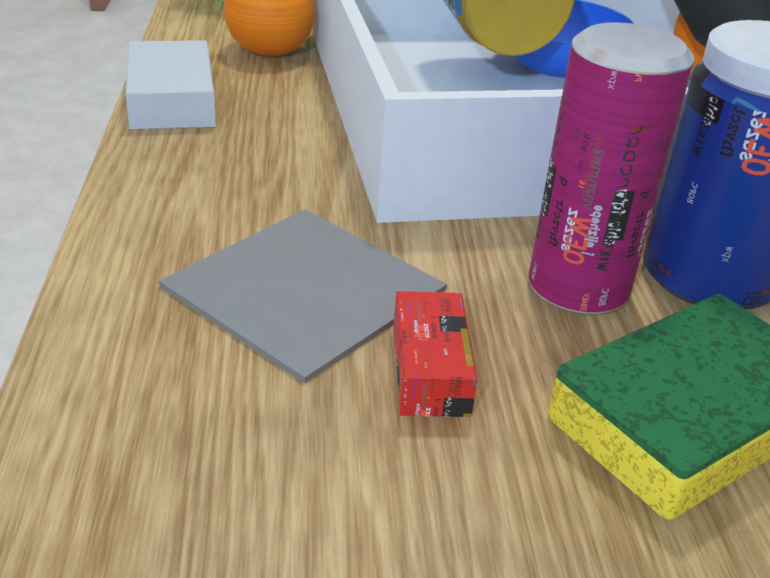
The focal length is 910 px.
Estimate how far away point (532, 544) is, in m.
0.337
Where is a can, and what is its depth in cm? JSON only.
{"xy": [607, 164], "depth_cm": 40.5}
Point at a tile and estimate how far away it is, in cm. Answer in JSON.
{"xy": [300, 291], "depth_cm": 45.2}
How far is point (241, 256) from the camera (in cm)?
47.4
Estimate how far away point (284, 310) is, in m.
0.439
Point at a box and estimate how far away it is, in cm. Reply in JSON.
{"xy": [169, 85], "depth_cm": 59.0}
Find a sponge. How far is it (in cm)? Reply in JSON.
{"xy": [674, 404], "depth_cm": 36.2}
